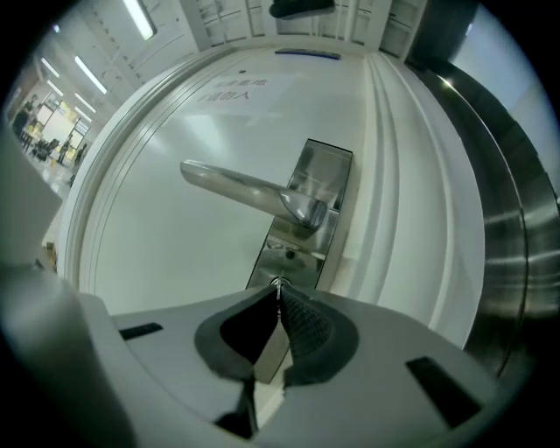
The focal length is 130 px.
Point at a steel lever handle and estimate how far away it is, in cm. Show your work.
Location: (246, 188)
Opposite edges: (247, 204), (257, 178)
Apparent size = sqrt((257 - 247)^2 + (204 - 178)^2) = 28 px
True size ≈ 2.1 cm
Distance from the camera = focal length * true size / apparent size = 130 * 2.1 / 28 = 9.8 cm
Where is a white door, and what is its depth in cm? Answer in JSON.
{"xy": [176, 255], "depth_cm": 14.9}
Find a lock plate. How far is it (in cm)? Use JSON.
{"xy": [323, 171], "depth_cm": 15.7}
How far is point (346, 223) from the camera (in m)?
0.137
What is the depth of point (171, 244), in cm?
15.4
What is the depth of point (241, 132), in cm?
19.7
